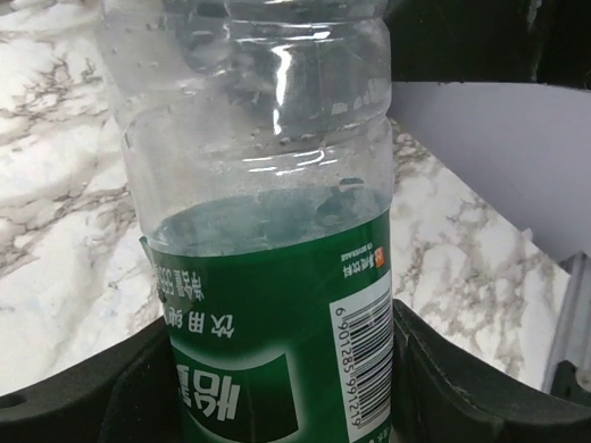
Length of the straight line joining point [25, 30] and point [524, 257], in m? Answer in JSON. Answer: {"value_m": 0.663}
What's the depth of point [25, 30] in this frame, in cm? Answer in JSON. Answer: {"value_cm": 52.2}
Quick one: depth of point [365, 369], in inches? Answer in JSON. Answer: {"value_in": 3.8}
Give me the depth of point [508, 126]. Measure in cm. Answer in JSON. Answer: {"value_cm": 68.2}
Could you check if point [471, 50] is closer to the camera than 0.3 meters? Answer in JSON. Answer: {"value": true}
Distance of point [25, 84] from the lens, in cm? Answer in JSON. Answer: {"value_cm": 48.5}
